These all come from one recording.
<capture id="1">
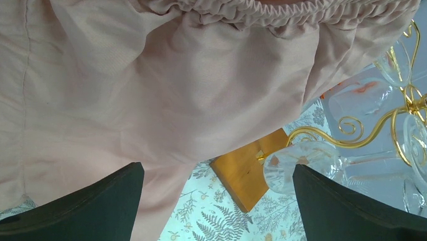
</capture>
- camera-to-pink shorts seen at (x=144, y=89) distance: 22.2 centimetres.
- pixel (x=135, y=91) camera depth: 22.5 centimetres.
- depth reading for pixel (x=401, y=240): 5.8 centimetres.
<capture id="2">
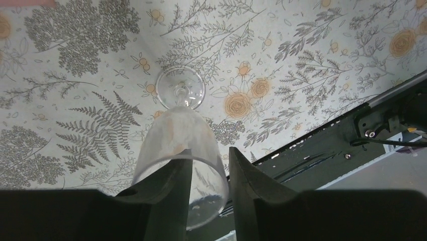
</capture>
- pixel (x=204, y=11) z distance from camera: 26.7 centimetres.
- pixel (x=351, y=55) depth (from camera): 31.5 centimetres.
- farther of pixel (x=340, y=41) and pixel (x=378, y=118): Pixel (x=378, y=118).
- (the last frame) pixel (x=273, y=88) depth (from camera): 32.1 centimetres.
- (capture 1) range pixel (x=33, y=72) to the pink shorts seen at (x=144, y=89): 7.6 centimetres.
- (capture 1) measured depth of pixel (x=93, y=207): 9.2 centimetres.
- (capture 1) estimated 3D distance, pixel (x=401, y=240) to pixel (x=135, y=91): 20.5 centimetres.
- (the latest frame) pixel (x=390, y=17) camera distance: 29.8 centimetres.
